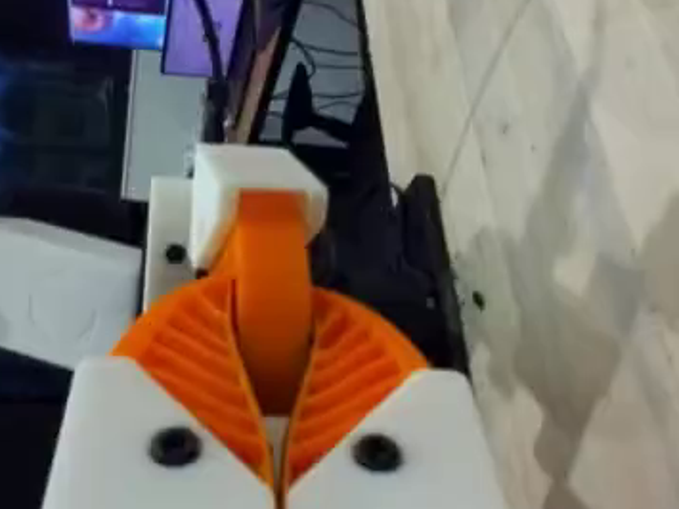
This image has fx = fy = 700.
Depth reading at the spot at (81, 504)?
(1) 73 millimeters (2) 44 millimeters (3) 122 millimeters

3

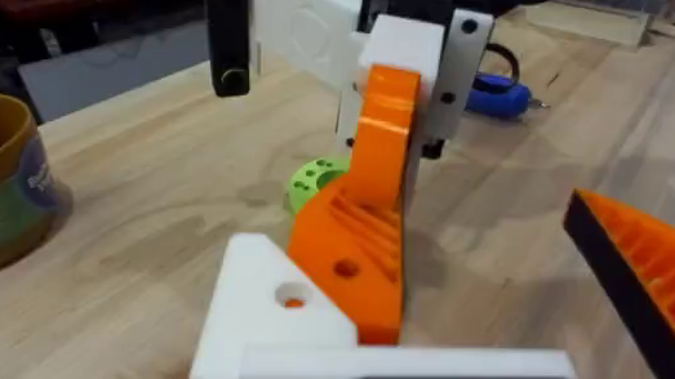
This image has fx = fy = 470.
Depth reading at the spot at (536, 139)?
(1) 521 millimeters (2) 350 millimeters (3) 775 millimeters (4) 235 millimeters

1

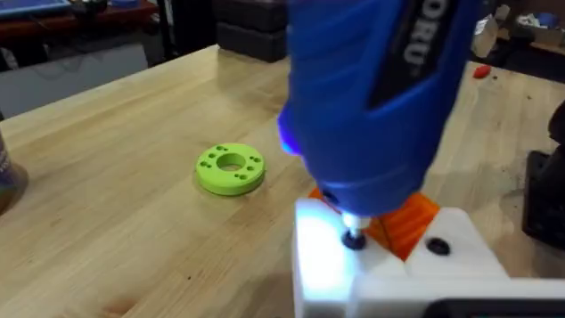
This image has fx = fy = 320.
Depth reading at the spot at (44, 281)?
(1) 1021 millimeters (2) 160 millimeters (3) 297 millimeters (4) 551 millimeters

3

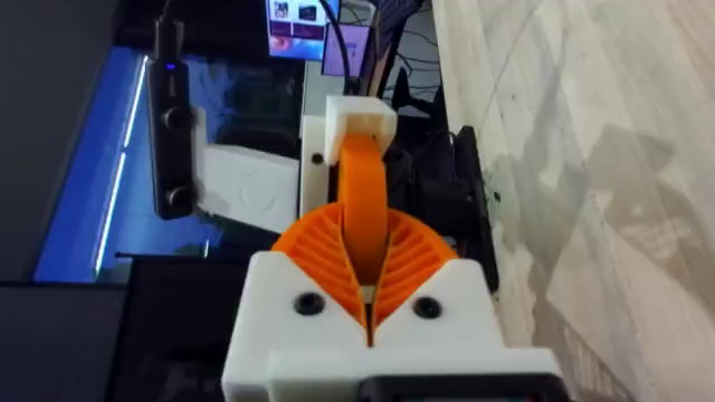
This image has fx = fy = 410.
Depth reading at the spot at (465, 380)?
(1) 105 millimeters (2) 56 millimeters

1

